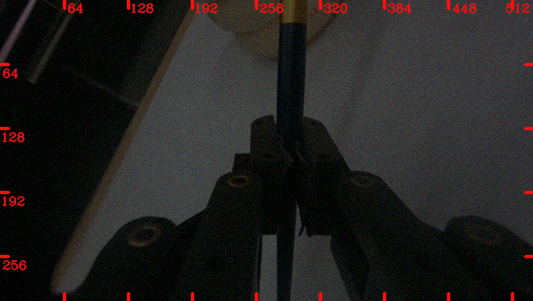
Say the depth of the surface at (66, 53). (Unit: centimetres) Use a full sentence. The surface at (66, 53) lies at roughly 88.3 centimeters from the camera.
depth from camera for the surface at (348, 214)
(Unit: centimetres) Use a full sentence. From the viewpoint of this photo, the surface at (348, 214) is 7.0 centimeters away.
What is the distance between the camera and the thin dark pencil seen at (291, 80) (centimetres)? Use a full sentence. The distance between the lens and the thin dark pencil seen at (291, 80) is 9.2 centimeters.
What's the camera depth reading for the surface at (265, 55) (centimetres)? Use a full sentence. The surface at (265, 55) lies at roughly 22.4 centimeters from the camera.
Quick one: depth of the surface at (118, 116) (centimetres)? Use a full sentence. Relative to the camera, the surface at (118, 116) sits at a depth of 148.9 centimeters.
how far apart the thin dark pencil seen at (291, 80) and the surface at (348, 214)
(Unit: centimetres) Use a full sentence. The distance of the thin dark pencil seen at (291, 80) from the surface at (348, 214) is about 4.8 centimeters.
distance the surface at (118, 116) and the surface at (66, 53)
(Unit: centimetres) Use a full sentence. A string stretched from the surface at (118, 116) to the surface at (66, 53) would measure 63.8 centimeters.
